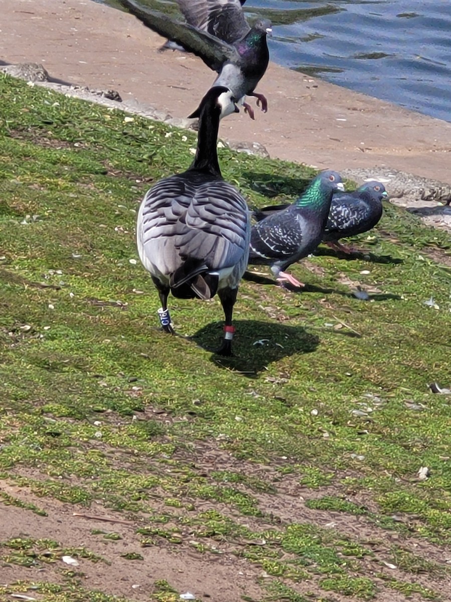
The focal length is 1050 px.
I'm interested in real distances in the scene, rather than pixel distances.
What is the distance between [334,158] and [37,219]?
25.4 feet

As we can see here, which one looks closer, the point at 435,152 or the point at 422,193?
the point at 422,193

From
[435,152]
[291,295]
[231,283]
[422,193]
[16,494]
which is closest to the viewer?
[16,494]

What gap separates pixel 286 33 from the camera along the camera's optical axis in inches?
1072

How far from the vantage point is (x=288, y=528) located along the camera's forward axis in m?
4.94

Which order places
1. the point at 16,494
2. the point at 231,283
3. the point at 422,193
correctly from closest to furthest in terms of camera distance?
the point at 16,494 → the point at 231,283 → the point at 422,193

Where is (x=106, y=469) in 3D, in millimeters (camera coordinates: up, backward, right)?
(-814, -5074, -572)

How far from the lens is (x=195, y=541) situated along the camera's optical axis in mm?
4609

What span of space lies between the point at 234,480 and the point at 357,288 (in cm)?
430

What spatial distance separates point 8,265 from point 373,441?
3.27 meters

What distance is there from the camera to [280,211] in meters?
9.11

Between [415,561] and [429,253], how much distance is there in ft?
20.3

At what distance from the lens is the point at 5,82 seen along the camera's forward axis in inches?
519

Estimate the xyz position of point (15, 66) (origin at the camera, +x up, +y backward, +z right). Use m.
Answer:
(3.44, -15.46, -3.09)

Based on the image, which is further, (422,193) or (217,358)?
(422,193)

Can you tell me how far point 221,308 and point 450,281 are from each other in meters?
2.83

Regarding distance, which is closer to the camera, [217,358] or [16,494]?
[16,494]

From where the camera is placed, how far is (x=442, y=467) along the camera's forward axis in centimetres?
589

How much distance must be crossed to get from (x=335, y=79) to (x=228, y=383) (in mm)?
18101

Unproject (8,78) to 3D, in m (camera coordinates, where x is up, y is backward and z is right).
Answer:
(2.86, -13.52, -2.79)

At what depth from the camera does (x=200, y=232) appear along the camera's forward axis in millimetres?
6336

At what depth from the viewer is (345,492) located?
17.9 ft

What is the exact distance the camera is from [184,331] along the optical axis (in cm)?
743
